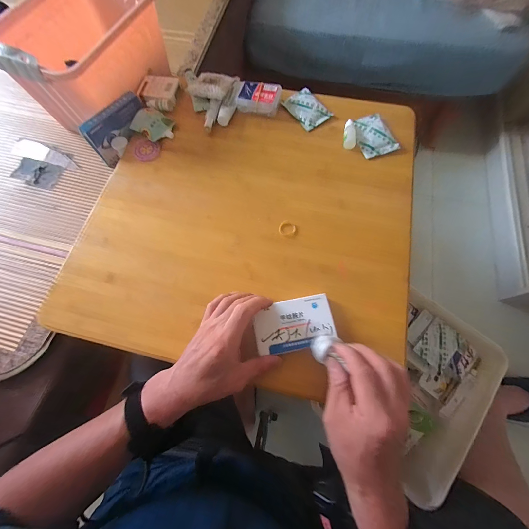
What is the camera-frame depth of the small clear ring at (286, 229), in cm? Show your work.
Edges: (278, 228), (297, 228)
True size parallel to the image plane ≈ 3.3 cm
Size in the image = 297 − 278 = 19 px
Focal length ≈ 250 px
Depth = focal length × true size ÷ size in the image = 250 × 3.3 ÷ 19 = 43.4 cm
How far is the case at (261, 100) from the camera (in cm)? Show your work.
Edges: (237, 95), (279, 102)
True size parallel to the image plane ≈ 8.8 cm
Size in the image = √((279 − 237)² + (102 − 95)²) = 43 px
Depth = focal length × true size ÷ size in the image = 250 × 8.8 ÷ 43 = 51.2 cm
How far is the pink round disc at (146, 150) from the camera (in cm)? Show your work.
Edges: (133, 150), (160, 150)
True size parallel to the image plane ≈ 5.6 cm
Size in the image = 160 − 133 = 27 px
Depth = focal length × true size ÷ size in the image = 250 × 5.6 ÷ 27 = 51.9 cm
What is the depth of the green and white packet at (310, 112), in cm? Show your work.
Edges: (292, 94), (321, 125)
True size parallel to the image plane ≈ 8.8 cm
Size in the image = √((321 − 292)² + (125 − 94)²) = 42 px
Depth = focal length × true size ÷ size in the image = 250 × 8.8 ÷ 42 = 52.4 cm
